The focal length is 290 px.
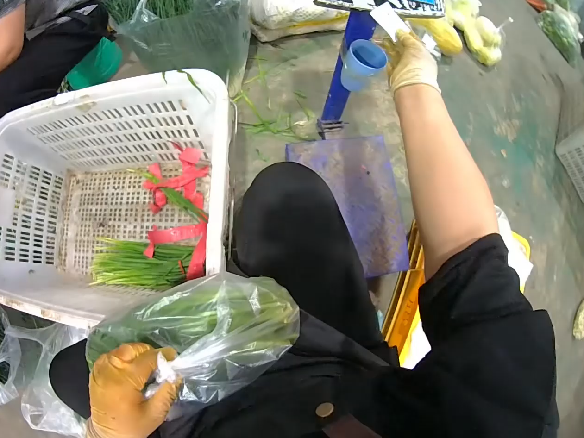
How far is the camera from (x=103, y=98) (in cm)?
46.9

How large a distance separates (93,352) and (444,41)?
1312mm

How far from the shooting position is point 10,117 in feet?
1.380

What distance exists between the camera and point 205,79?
1.488ft

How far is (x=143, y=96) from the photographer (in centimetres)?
49.0

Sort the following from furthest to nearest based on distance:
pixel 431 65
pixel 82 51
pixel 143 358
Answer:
1. pixel 82 51
2. pixel 431 65
3. pixel 143 358

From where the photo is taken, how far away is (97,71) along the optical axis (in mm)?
769

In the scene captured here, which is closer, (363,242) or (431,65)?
(431,65)

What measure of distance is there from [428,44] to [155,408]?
120.0 centimetres

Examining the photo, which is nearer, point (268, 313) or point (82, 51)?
point (268, 313)

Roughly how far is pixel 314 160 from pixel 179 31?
472 mm

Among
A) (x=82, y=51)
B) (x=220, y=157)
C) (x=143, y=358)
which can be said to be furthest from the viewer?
(x=82, y=51)

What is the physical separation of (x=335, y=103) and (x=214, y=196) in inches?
16.58

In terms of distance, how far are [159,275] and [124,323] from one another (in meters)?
0.433

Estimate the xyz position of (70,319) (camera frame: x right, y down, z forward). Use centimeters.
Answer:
(-37.8, 18.2, 36.2)

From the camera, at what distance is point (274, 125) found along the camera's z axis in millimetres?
816

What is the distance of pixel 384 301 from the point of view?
752mm

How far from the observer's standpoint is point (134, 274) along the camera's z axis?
67.7cm

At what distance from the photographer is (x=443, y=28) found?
2.589 ft

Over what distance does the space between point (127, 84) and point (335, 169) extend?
537 millimetres

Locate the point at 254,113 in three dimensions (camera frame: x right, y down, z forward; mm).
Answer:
(-108, -322, 820)

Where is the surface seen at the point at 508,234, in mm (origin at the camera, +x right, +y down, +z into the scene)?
(548, 40, 562)
